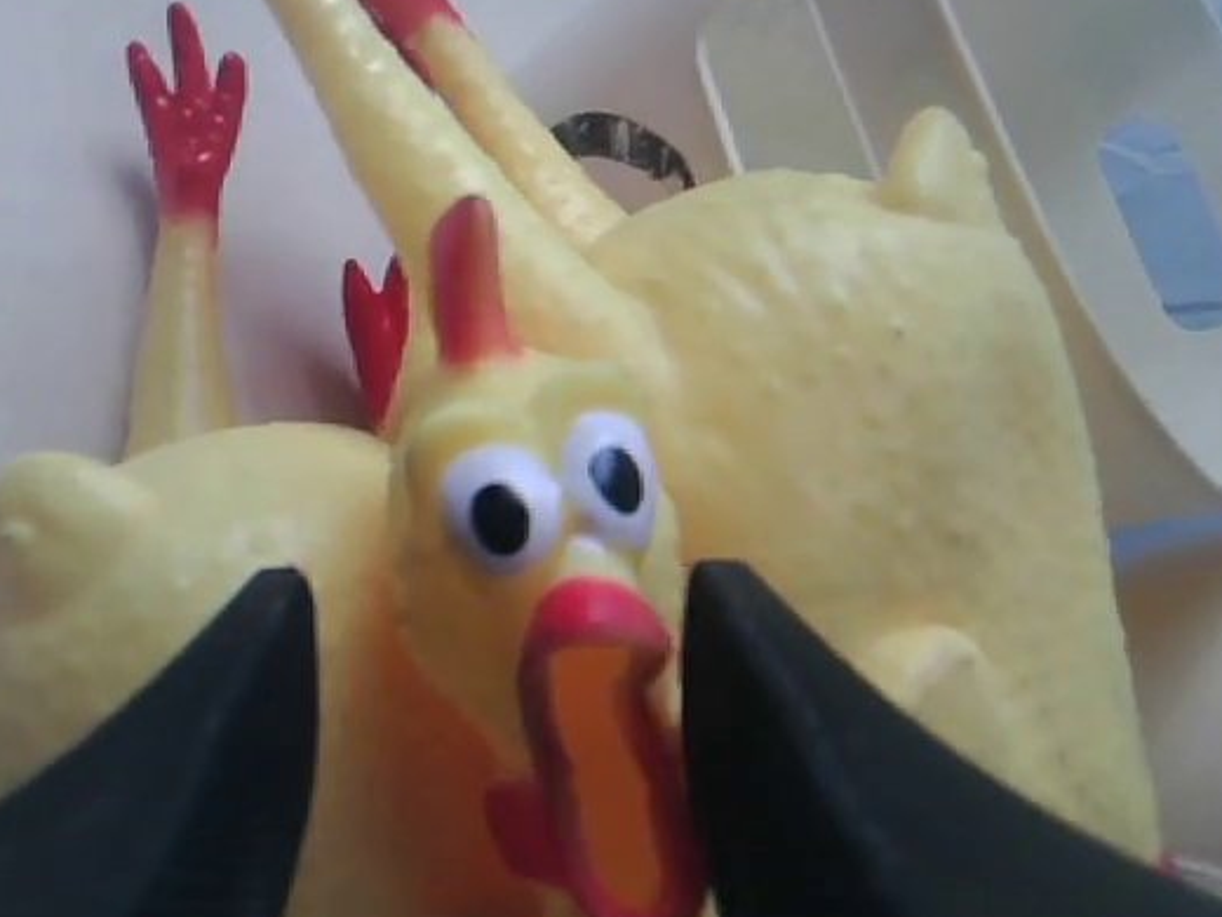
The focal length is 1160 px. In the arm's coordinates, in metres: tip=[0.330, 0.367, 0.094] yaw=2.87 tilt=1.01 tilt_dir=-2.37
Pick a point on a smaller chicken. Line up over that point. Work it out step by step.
Smaller chicken: at (487, 558)
Spot straight below the gripper: (496, 647)
Gap right in the image ≈ -0.012 m
Gap up in the image ≈ 0.004 m
Image right, in the arm's axes = (cos(yaw), sin(yaw)) = (cos(2.87), sin(2.87)) = (-0.963, 0.268)
Image up, in the arm's axes = (-sin(yaw), cos(yaw)) = (-0.268, -0.963)
Move = gap right × image right + gap up × image up = -0.012 × (-0.963, 0.268) + 0.004 × (-0.268, -0.963) = (0.010, -0.007) m
Target = tip + move = (0.330, 0.367) + (0.010, -0.007) = (0.340, 0.360) m
Length of the move = √(0.010² + (-0.007)²) = 0.012 m
Lined up before the move (within 0.02 m)? 0.012 < 0.02, so yes
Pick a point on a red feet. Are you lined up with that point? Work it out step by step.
Red feet: at (193, 118)
Spot straight below the gripper: (496, 647)
Gap right in the image ≈ -0.002 m
Gap up in the image ≈ 0.120 m
Image right, in the arm's axes = (cos(yaw), sin(yaw)) = (cos(2.87), sin(2.87)) = (-0.963, 0.268)
Image up, in the arm's axes = (-sin(yaw), cos(yaw)) = (-0.268, -0.963)
Move = gap right × image right + gap up × image up = -0.002 × (-0.963, 0.268) + 0.120 × (-0.268, -0.963) = (-0.030, -0.116) m
Target = tip + move = (0.330, 0.367) + (-0.030, -0.116) = (0.300, 0.251) m
Length of the move = √((-0.030)² + (-0.116)²) = 0.120 m
Lined up (within 0.02 m)? 0.120 ≥ 0.02, so no
